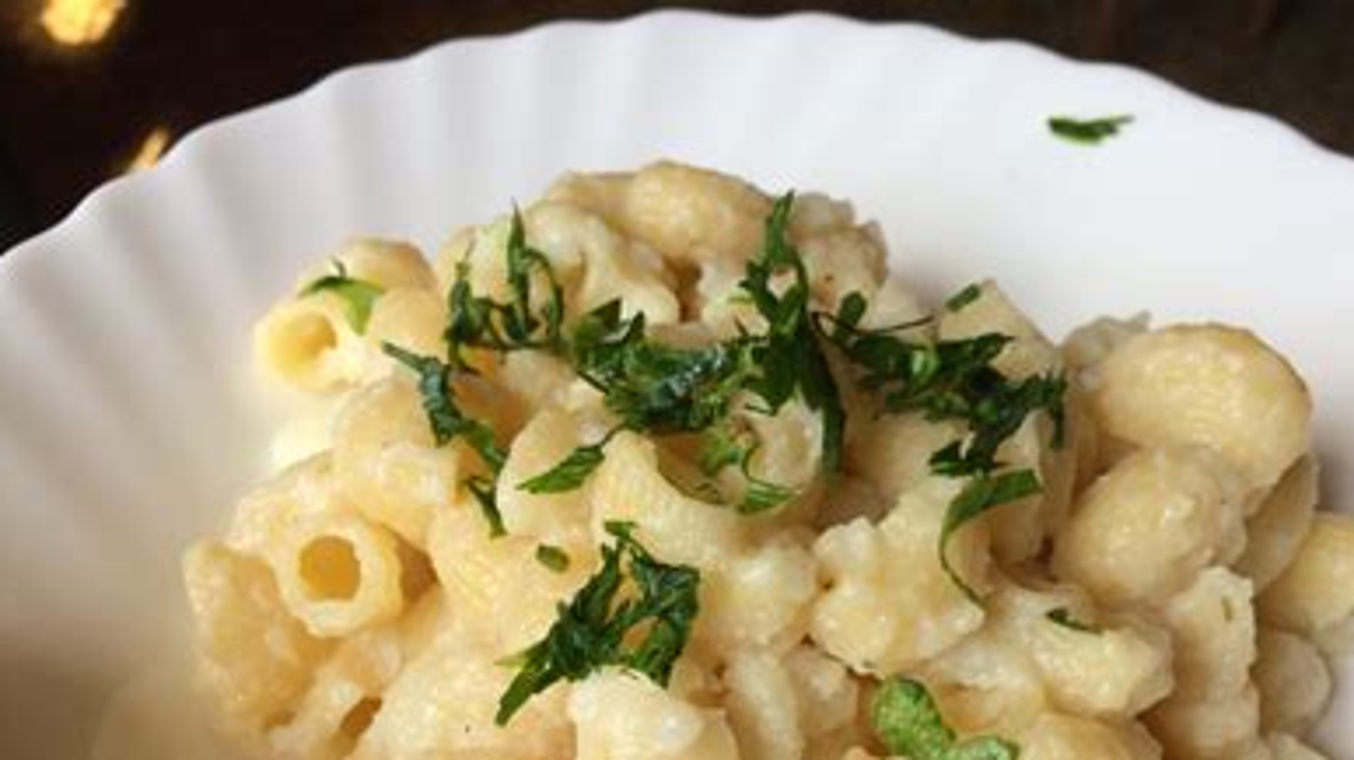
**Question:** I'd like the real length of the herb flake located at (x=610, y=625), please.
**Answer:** 3 cm.

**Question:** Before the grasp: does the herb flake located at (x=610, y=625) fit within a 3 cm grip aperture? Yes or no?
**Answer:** Yes.

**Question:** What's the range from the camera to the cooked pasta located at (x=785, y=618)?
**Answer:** 38 cm.

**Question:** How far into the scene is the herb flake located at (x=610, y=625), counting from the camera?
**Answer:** 38 cm.

